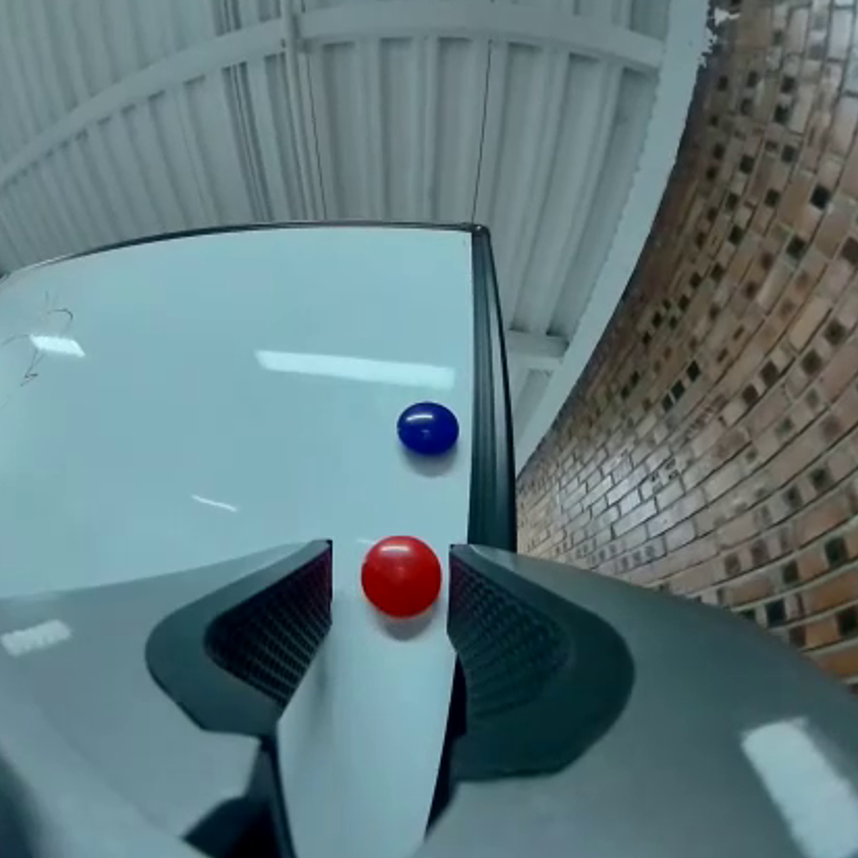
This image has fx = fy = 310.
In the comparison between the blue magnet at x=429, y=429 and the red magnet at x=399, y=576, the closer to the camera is the red magnet.
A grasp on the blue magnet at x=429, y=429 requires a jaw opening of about 28 mm.
